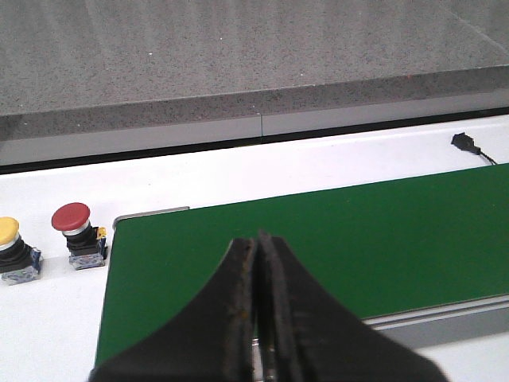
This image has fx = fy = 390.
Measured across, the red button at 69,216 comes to 37 mm.
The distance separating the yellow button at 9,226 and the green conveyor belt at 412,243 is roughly 399 mm.
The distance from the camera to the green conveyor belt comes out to 368 mm.
